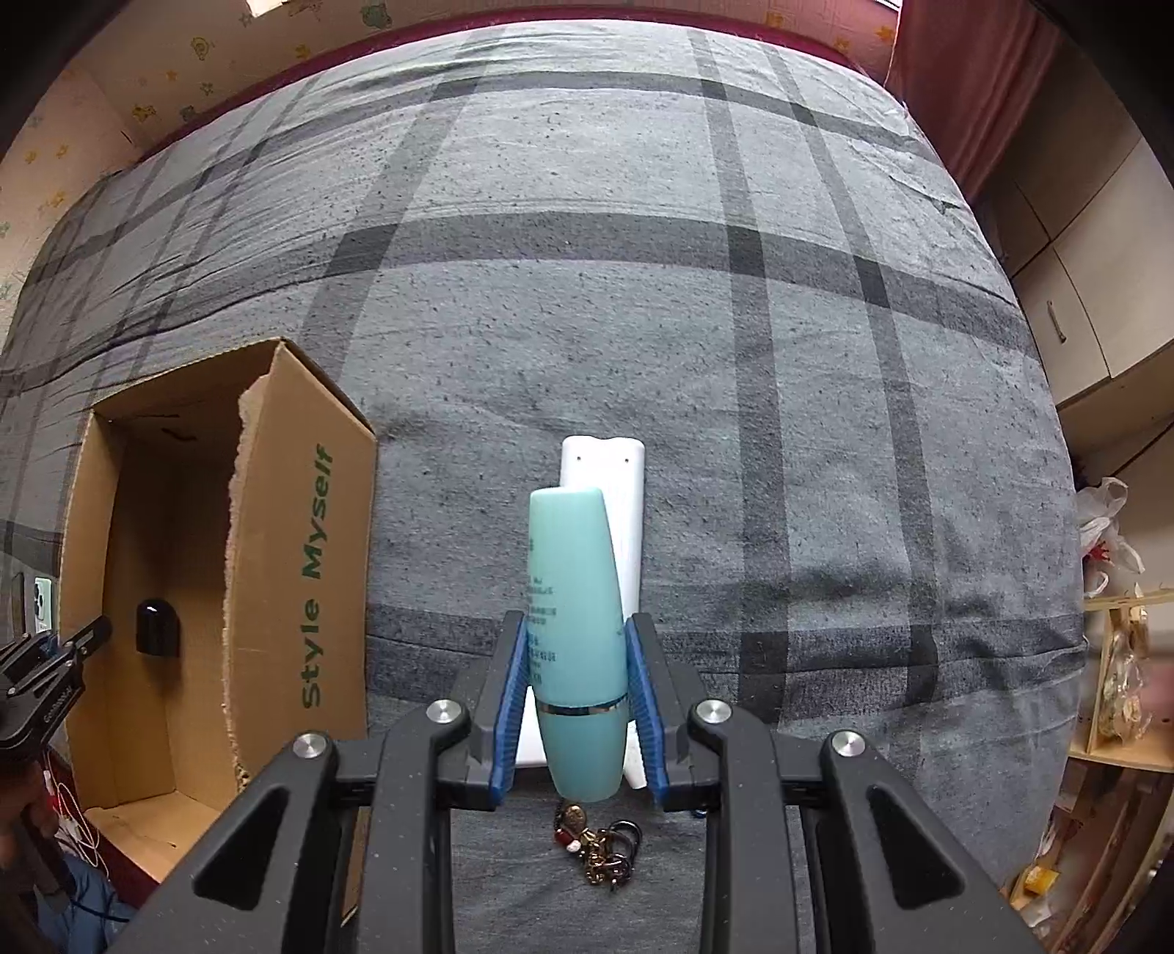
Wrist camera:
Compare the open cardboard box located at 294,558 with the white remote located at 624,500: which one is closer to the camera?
The open cardboard box.

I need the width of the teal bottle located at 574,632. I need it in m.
0.024 metres.

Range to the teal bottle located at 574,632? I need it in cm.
10.4 centimetres.

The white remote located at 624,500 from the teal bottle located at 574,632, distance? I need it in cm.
14.0 centimetres.

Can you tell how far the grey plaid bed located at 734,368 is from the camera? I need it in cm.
26.4 centimetres.

